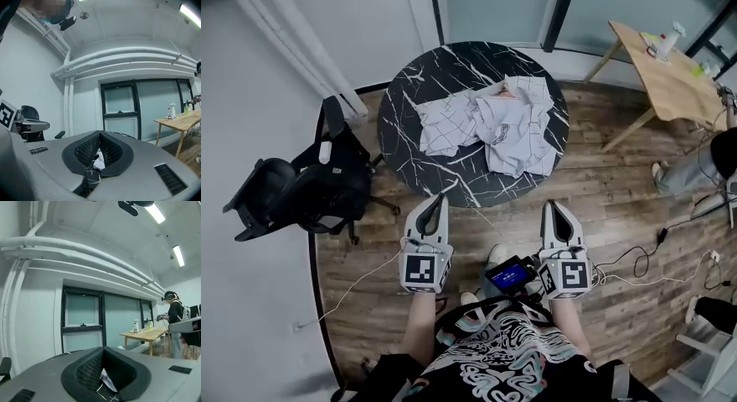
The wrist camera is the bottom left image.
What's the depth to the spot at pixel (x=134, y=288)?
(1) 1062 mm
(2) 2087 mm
2
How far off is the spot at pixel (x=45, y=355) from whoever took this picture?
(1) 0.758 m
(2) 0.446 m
1
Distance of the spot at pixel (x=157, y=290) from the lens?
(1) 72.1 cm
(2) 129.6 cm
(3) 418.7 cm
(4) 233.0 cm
4
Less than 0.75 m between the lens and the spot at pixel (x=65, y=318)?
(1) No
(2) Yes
1
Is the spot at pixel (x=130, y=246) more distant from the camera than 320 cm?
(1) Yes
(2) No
2
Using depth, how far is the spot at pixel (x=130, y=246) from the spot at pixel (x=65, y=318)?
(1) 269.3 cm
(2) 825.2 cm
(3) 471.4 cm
1
